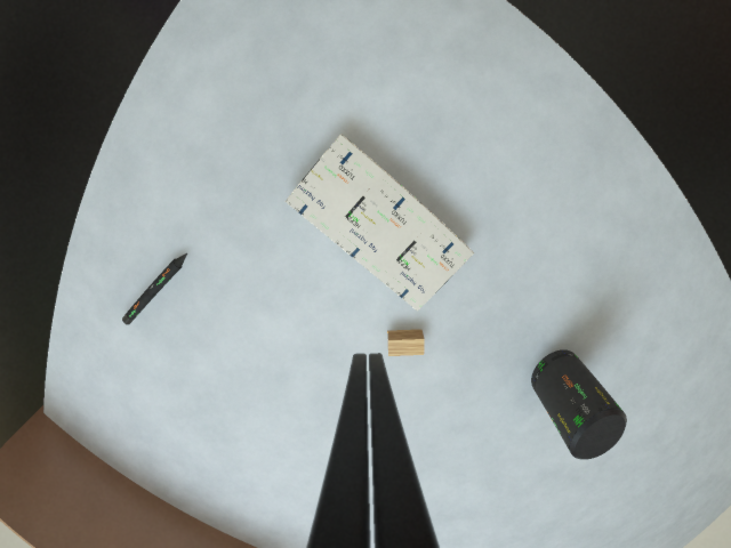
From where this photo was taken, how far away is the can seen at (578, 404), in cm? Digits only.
29.8
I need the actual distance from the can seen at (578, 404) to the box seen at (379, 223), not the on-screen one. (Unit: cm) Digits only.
25.6
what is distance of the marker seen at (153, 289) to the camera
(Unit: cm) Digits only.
35.6
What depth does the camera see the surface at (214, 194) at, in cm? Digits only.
33.5
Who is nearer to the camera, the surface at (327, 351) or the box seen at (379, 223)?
box seen at (379, 223)
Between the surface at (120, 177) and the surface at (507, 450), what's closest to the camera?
surface at (120, 177)
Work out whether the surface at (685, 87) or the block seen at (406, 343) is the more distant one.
surface at (685, 87)
